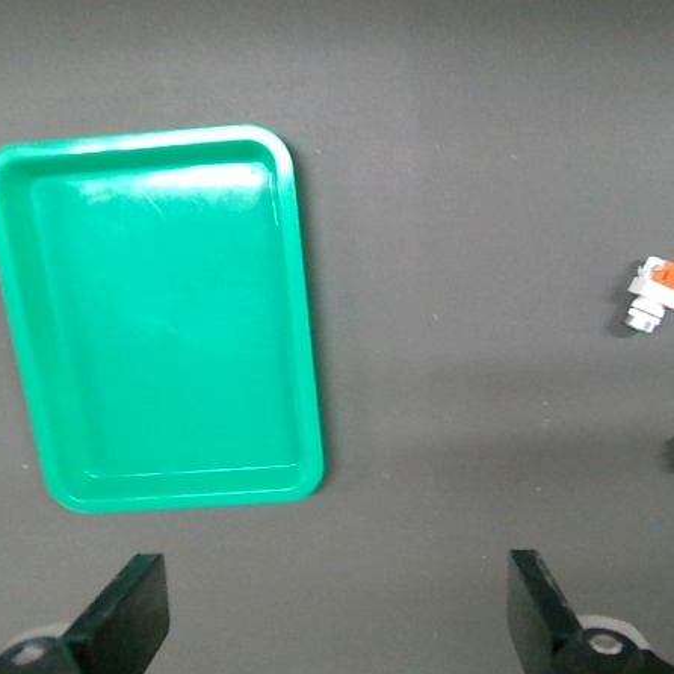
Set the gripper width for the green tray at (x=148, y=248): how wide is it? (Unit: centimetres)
26.3
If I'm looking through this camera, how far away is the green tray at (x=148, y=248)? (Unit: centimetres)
52.1
